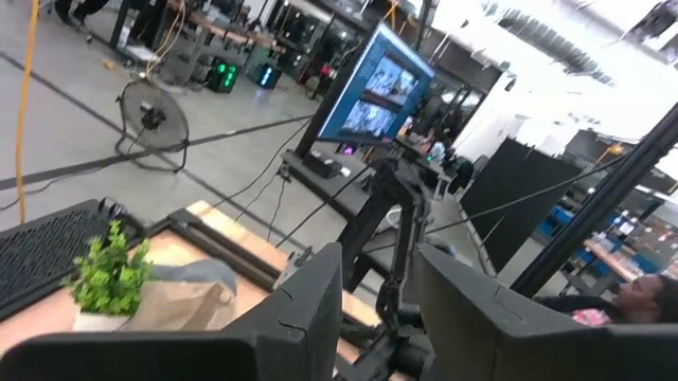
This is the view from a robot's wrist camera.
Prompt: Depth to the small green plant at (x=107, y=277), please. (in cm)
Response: approx. 45.4 centimeters

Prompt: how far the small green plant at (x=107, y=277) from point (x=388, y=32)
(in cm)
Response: approx. 97.6 centimeters

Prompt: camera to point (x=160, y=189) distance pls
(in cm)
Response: approx. 239.1 centimeters

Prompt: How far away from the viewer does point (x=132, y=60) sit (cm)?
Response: approx. 400.2 centimeters

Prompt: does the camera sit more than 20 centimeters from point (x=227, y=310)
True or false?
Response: true

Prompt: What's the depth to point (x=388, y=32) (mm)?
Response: approx. 1059 millimeters

